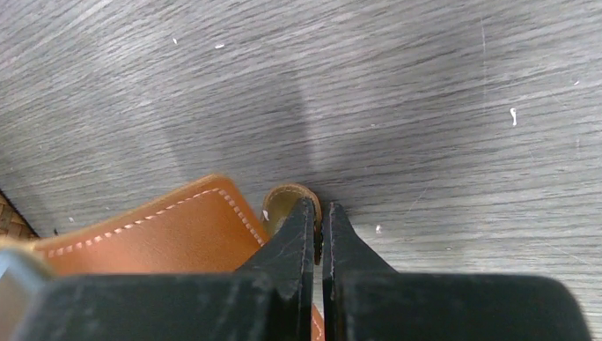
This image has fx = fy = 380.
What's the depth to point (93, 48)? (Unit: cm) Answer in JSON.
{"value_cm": 17.8}

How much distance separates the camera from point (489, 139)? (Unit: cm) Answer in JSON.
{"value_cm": 11.2}

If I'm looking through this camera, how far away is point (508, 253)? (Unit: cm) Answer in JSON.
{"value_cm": 12.4}

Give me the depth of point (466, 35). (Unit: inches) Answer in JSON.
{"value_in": 4.1}

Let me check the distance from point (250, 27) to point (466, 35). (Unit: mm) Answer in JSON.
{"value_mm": 73}

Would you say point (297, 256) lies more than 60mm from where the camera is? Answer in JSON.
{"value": true}

